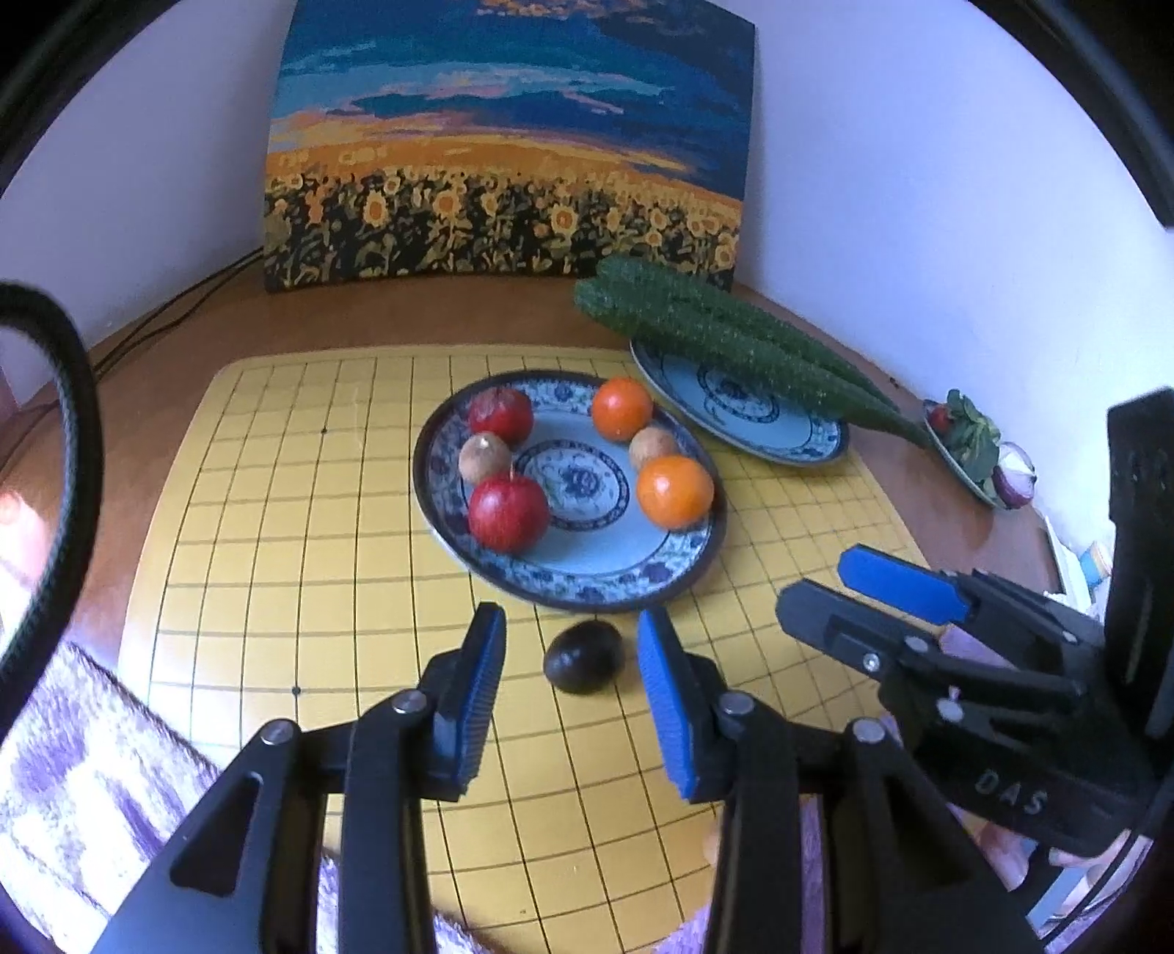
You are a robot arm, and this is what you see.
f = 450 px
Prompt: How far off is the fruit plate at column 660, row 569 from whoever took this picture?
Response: Approx. 18.9cm

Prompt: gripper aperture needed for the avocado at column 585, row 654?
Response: Approx. 2.9cm

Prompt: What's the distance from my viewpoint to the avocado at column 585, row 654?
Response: Approx. 14.0cm

